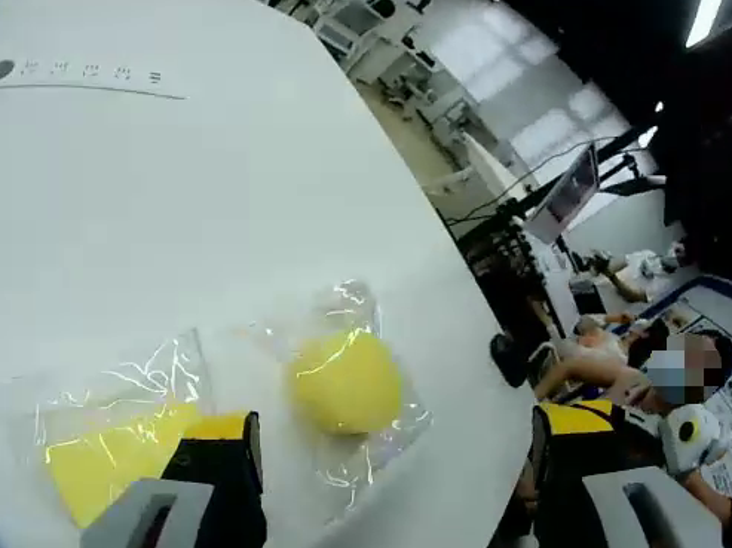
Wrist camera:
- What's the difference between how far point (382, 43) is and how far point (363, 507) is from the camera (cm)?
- 251.1 centimetres
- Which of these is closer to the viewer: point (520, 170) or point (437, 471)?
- point (437, 471)
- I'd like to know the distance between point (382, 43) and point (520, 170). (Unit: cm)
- 253.6 centimetres
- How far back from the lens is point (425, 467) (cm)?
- 24.6 centimetres
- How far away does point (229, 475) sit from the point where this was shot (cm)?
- 6.7 centimetres
